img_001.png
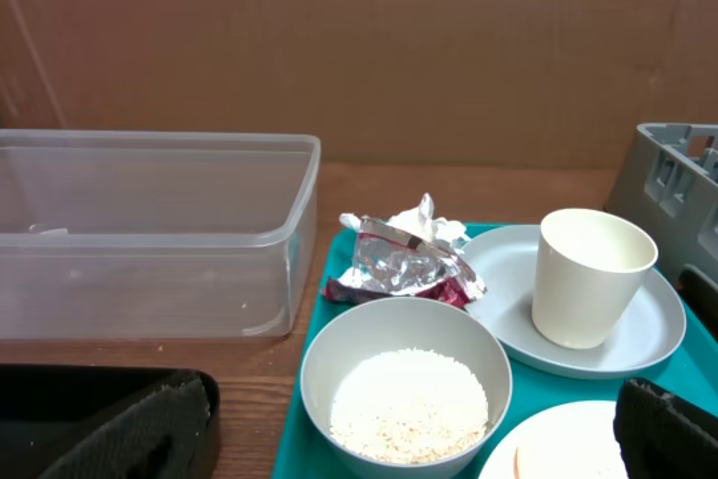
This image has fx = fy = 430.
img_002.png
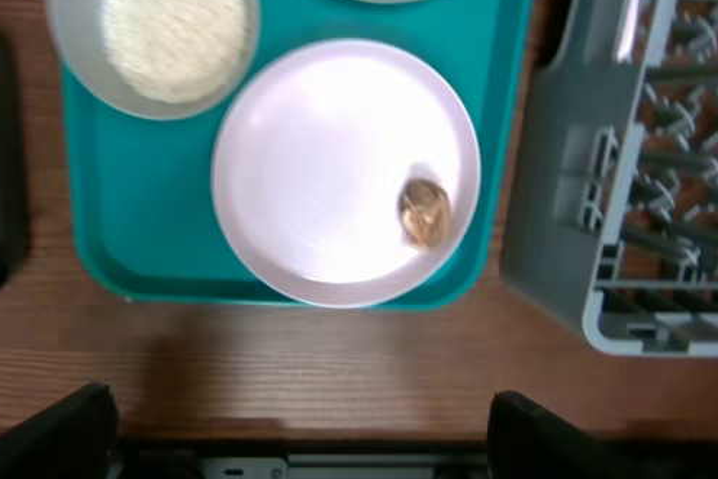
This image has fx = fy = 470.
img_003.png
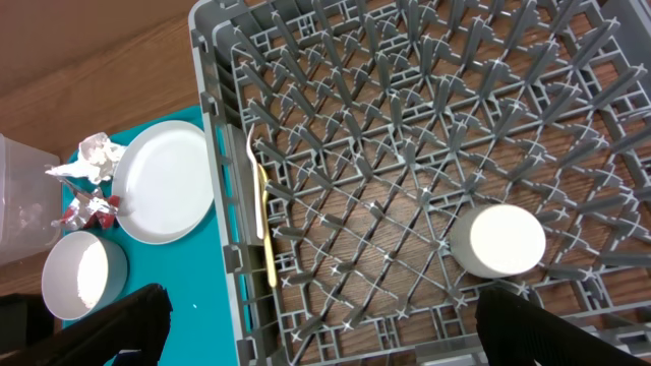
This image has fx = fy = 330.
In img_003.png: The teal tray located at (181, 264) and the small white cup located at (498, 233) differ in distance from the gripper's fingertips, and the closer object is the small white cup.
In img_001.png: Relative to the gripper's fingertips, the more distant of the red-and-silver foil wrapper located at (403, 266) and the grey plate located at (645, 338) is the grey plate.
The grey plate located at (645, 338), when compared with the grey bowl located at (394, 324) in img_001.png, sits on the right.
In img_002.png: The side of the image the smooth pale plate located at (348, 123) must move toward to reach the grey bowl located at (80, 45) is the left.
